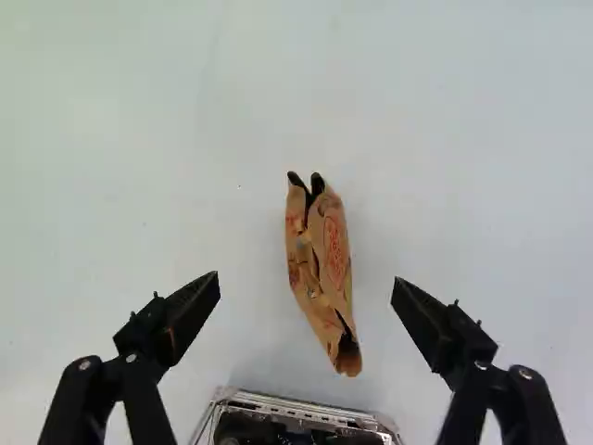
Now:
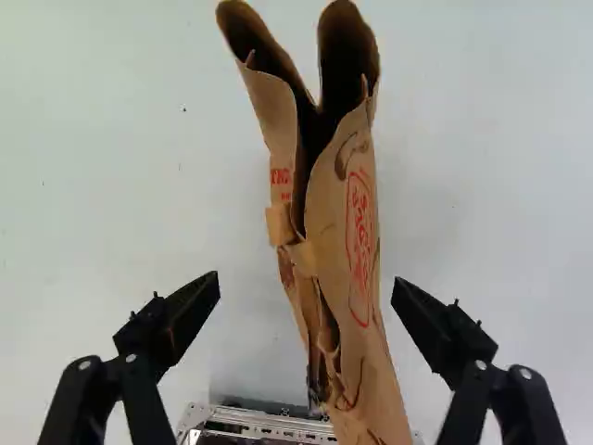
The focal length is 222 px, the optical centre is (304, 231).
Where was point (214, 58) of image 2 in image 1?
[257, 161]
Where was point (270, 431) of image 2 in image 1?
[277, 410]
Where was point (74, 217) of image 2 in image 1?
[157, 246]
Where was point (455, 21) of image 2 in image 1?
[385, 144]
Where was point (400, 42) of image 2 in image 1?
[356, 154]
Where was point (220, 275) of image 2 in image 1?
[248, 287]
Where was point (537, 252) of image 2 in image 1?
[459, 272]
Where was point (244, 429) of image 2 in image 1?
[257, 407]
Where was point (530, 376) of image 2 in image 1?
on the gripper
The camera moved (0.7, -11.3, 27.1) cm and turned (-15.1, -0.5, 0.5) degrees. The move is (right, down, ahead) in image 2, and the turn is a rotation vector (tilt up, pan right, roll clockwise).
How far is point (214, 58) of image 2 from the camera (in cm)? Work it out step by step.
Same point in image 1: (257, 161)
Lens distortion: small
Corrected for the turn = (257, 161) rotated by (15.1, 0.5, -0.5) degrees = (252, 90)
Disparity in x = 252 − 214 = 38 px
Pixels from centre = 252 − 304 = -52 px
Depth = (focal length × move right − pixels from centre × move ahead) / disparity = (222 × 0.7 − (-52) × 27.1) / 38 = (155.4 − (-1409.2)) / 38 = 1564.6 / 38 = 41.2 cm
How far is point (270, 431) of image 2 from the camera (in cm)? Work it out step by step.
Same point in image 1: (277, 410)
Lens distortion: small
Corrected for the turn = (277, 410) rotated by (15.1, 0.5, -0.5) degrees = (284, 329)
Disparity in y = 329 − 431 = -102 px
Pixels from centre = 329 − 231 = 98 px
Depth = (focal length × move down − pixels from centre × move ahead) / disparity = (222 × (-11.3) − 98 × 27.1) / (-102) = (-2508.6 − 2655.8) / (-102) = -5164.4 / (-102) = 50.6 cm
